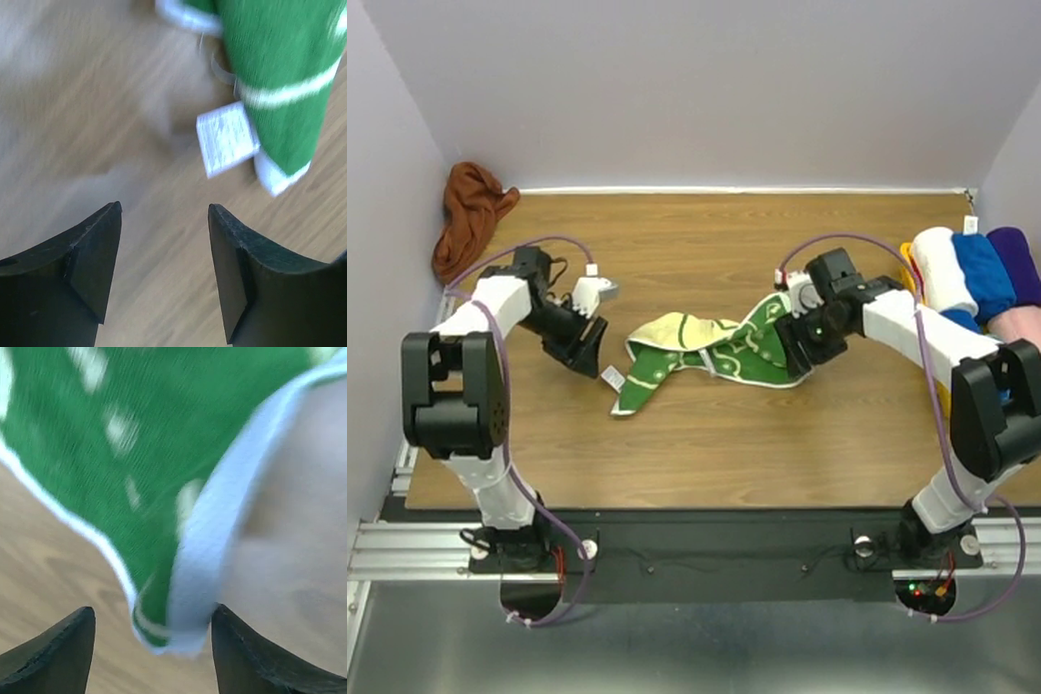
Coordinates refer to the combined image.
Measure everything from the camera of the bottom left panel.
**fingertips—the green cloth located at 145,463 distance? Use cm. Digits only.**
7.0

